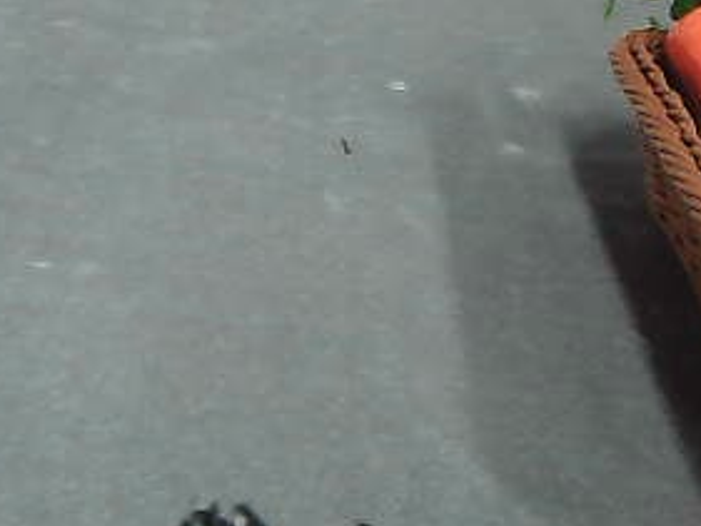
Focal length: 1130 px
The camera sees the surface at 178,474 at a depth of 31.4 cm.
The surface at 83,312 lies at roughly 37.7 cm from the camera.
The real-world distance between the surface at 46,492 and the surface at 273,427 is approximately 7.2 cm.
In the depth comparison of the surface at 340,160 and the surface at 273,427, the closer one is the surface at 273,427.
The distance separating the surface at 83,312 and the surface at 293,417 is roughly 8.7 cm.
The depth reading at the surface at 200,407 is 34.1 cm.
